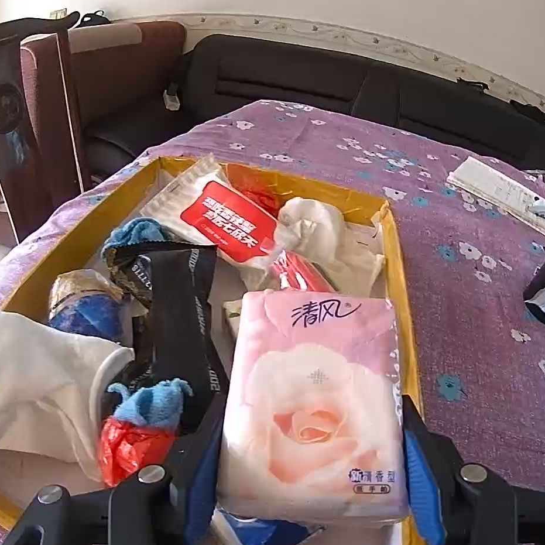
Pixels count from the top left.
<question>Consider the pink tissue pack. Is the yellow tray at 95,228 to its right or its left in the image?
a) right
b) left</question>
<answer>b</answer>
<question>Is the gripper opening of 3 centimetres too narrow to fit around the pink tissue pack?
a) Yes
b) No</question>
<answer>a</answer>
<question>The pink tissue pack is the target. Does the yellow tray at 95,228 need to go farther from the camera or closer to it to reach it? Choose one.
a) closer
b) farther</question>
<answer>a</answer>
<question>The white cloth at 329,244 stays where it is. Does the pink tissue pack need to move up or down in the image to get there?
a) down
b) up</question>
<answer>b</answer>
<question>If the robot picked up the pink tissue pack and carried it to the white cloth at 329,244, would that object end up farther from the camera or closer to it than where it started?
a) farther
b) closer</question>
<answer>a</answer>
